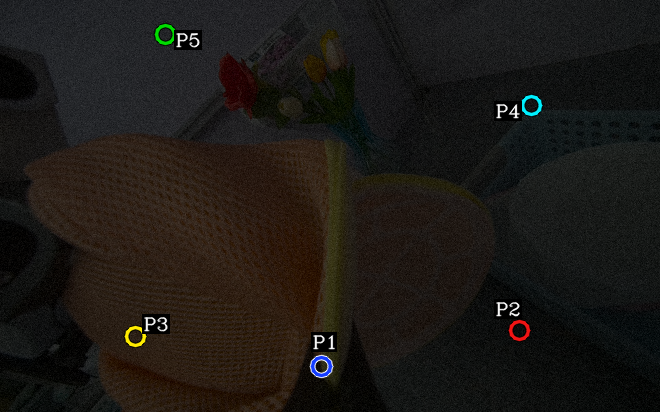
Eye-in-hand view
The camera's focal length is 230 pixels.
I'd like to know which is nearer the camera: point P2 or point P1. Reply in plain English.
Closer: point P1
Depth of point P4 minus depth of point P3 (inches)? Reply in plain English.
By about 13.3 in.
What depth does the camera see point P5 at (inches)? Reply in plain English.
18.6 in, roughly.
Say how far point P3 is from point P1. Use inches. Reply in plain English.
My estimate is 3.3 in.
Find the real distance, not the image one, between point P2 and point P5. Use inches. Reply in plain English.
Roughly 29.4 in.
